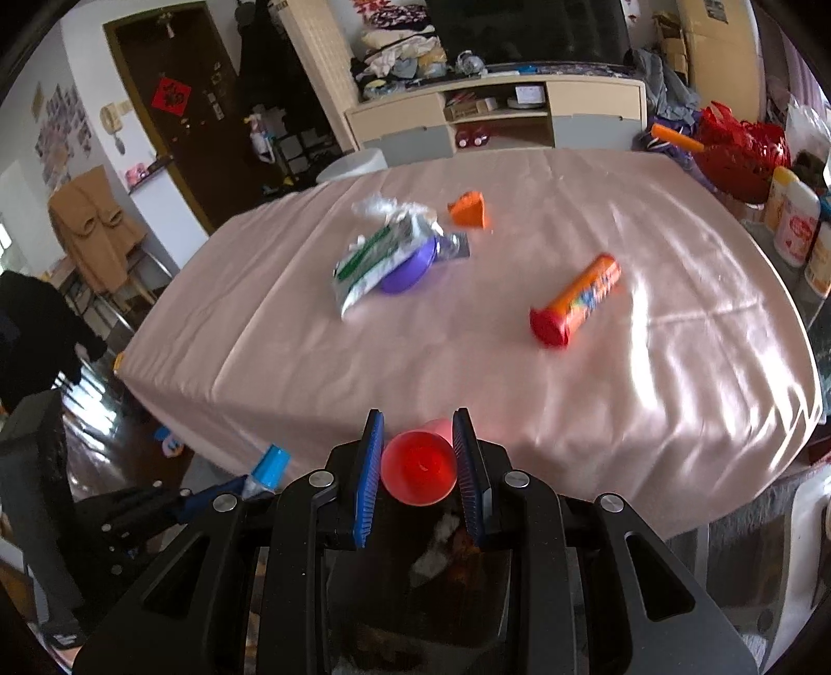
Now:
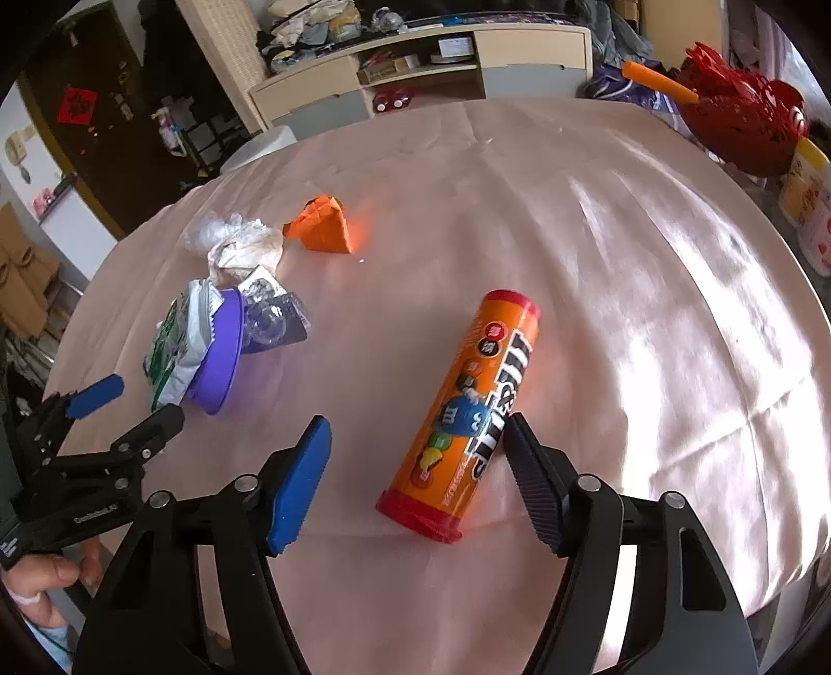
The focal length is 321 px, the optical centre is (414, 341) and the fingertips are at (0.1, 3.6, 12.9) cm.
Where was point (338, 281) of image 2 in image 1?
[478, 239]
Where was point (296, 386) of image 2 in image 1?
[460, 282]
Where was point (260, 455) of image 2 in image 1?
[437, 311]
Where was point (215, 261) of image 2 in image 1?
[391, 220]
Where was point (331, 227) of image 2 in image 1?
[475, 211]
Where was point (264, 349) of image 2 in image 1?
[440, 261]
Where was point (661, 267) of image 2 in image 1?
[656, 246]
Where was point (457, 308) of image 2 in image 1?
[548, 257]
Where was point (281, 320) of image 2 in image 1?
[457, 244]
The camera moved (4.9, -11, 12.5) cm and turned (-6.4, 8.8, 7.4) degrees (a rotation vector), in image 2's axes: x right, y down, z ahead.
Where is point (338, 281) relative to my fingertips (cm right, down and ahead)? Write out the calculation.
In image 1: (478, 239)
Lens distortion: too large to triangulate
Depth ≈ 18.6 cm
Right of the camera ≈ -4.6 cm
Down from the camera ≈ -3.6 cm
Offset = (right, down, depth) - fingertips = (-4.6, -3.6, 18.6) - (0.1, 3.6, 12.9) = (-4.7, -7.2, 5.7) cm
Between the fingers? no
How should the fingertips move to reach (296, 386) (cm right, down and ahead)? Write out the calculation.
In image 1: (460, 282)
Lens distortion: small
Without the rotation = (460, 282) rotated by (6.4, -8.8, -7.4) degrees = (401, 242)
Shift in y = 242 - 386 = -144 px
Pixels from centre = 242 - 341 = -99 px
Depth = (focal length * move down - pixels from centre * move ahead) / shift = (321 * (-11) - (-99) * 12.5) / (-144) = (-3531 - (-1237.5)) / (-144) = -2293.5 / (-144) = 15.9 cm
Right of the camera ≈ -6.2 cm
Down from the camera ≈ 2.3 cm
Offset = (right, down, depth) - fingertips = (-6.2, 2.3, 15.9) - (0.1, 3.6, 12.9) = (-6.3, -1.3, 3.0) cm
Between the fingers? no
